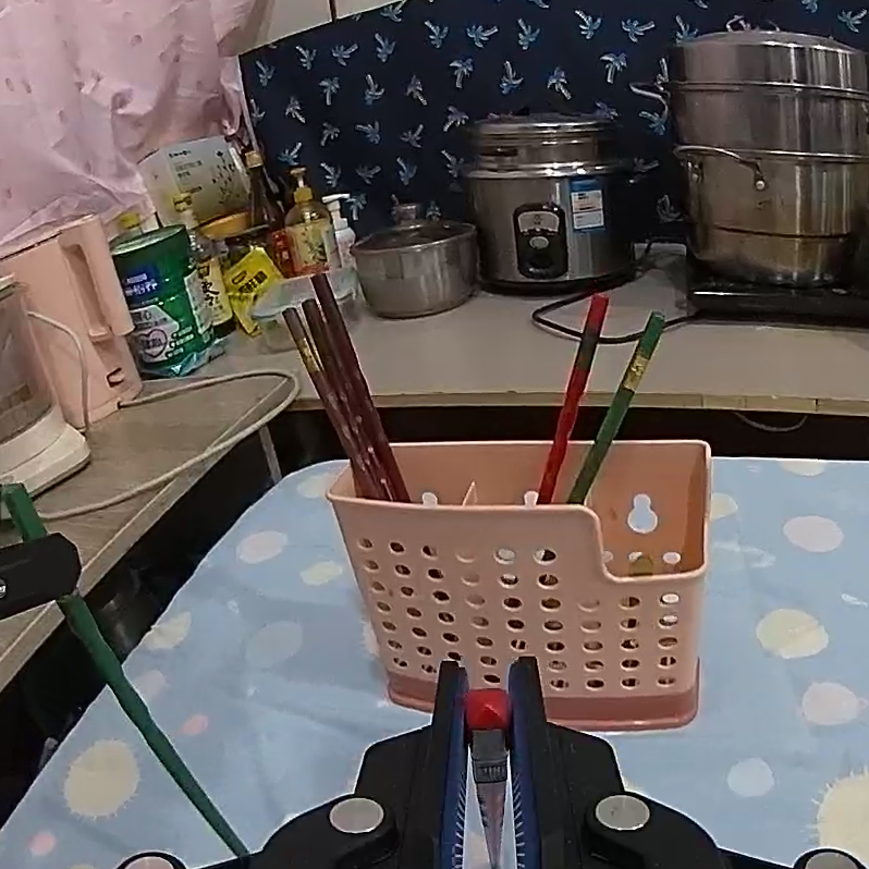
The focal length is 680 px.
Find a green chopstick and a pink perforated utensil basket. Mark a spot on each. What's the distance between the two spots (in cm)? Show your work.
Green chopstick: at (652, 328), depth ≈ 30.5 cm
Pink perforated utensil basket: at (472, 574), depth ≈ 32.8 cm
Gap across the image ≈ 14.5 cm
Depth gap = 32.8 - 30.5 = 2.3 cm
Total distance = √(gap across the image² + depth gap²) = √(14.5² + 2.3²) = 14.7 cm
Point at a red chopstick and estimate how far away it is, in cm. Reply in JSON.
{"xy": [598, 304], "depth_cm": 31.8}
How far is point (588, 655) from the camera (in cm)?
33.7
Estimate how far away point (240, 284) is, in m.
1.012
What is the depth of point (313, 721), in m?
0.394
